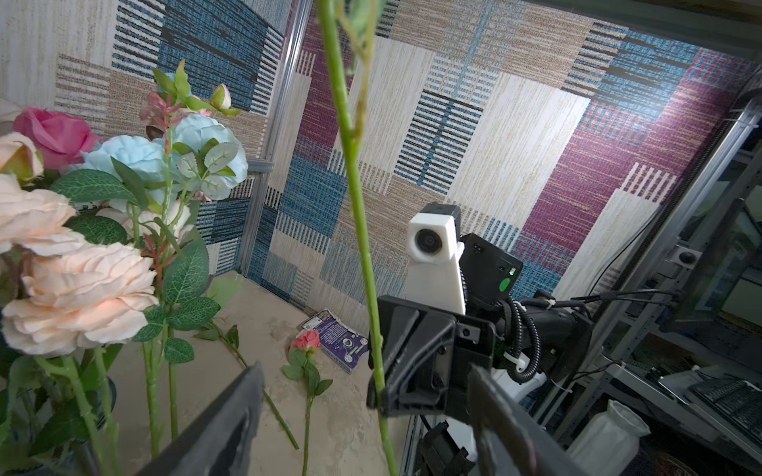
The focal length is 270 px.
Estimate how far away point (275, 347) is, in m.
0.714
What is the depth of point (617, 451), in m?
0.560
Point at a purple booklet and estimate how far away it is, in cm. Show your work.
Location: (345, 346)
Endpoints: (313, 316), (359, 358)
Span in the image = √((359 − 313)² + (358 − 316)²) = 62 px
Physical span ≈ 18.8 cm
Depth = focal length × physical span / span in the image = 270 × 18.8 / 62 = 81.9 cm
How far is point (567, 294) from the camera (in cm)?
65.8
